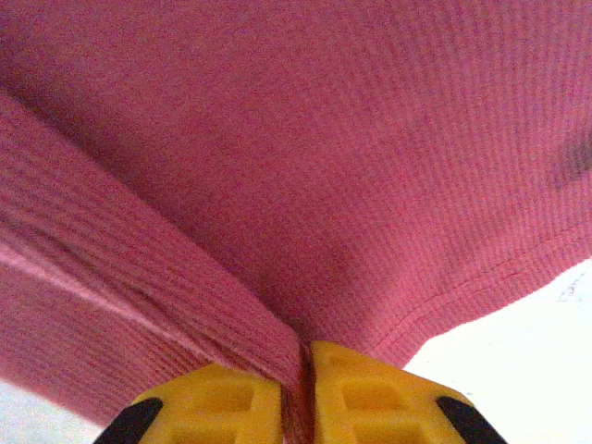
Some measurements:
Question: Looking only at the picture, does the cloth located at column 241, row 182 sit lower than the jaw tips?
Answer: No

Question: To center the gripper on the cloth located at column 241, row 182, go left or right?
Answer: Left

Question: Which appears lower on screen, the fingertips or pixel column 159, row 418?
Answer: Pixel column 159, row 418

